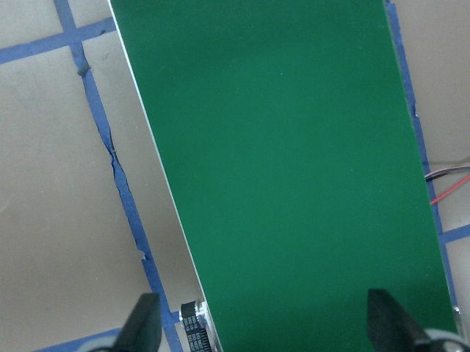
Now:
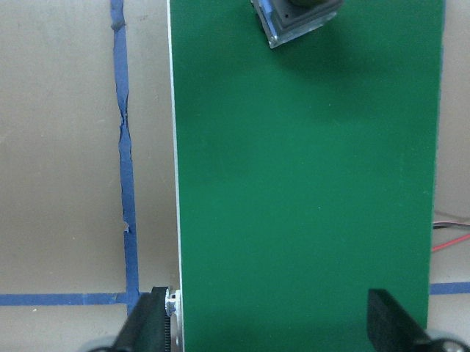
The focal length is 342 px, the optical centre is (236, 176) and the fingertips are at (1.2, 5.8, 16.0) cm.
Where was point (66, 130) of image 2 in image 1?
[63, 180]
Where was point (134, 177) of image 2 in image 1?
[137, 207]
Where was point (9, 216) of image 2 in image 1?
[32, 274]
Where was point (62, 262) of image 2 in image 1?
[93, 304]
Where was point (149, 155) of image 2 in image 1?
[145, 183]
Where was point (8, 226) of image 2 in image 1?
[34, 283]
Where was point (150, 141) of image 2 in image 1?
[142, 169]
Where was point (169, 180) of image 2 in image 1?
[169, 201]
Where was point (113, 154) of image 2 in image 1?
[112, 191]
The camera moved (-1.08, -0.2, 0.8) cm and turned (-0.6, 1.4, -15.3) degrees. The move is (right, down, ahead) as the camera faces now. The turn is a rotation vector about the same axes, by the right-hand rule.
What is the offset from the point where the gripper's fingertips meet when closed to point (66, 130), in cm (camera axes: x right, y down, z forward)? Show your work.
Same point in image 1: (63, 180)
Lens distortion: small
Without the rotation = (63, 180) rotated by (0.6, -1.4, 15.3) degrees = (58, 129)
Shift in x = 58 - 66 = -8 px, too small to triangulate
Depth ~ 26.0 cm
Right of the camera = (x - centre x) * depth / focal length = (66 - 236) * 26.0 / 342 = -12.9 cm
Down from the camera = (y - centre y) * depth / focal length = (130 - 176) * 26.0 / 342 = -3.5 cm
Offset = (right, down, depth) - fingertips = (-12.9, -3.5, 26.0) - (1.2, 5.8, 16.0) = (-14.1, -9.3, 10.0) cm
Is that point where the fingertips would close? no
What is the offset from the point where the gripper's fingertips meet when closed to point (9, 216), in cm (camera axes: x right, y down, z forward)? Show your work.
Same point in image 1: (32, 274)
Lens distortion: small
Without the rotation = (32, 274) rotated by (0.6, -1.4, 15.3) degrees = (2, 213)
Shift in x = 2 - 9 = -7 px, too small to triangulate
Depth ~ 26.8 cm
Right of the camera = (x - centre x) * depth / focal length = (9 - 236) * 26.8 / 342 = -17.8 cm
Down from the camera = (y - centre y) * depth / focal length = (216 - 176) * 26.8 / 342 = 3.1 cm
Offset = (right, down, depth) - fingertips = (-17.8, 3.1, 26.8) - (1.2, 5.8, 16.0) = (-19.0, -2.7, 10.8) cm
Is that point where the fingertips would close? no
